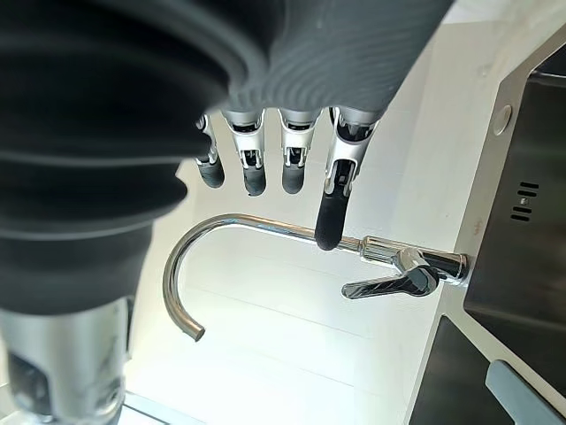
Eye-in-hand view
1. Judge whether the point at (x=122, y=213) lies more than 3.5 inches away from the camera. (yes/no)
No
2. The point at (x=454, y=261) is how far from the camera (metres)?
0.389 metres
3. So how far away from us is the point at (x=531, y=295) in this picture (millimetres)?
335 millimetres
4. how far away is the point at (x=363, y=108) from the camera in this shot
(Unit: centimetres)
8.4 centimetres
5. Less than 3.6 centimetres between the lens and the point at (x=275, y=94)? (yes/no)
No
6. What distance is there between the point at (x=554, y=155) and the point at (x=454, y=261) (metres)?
0.167 metres
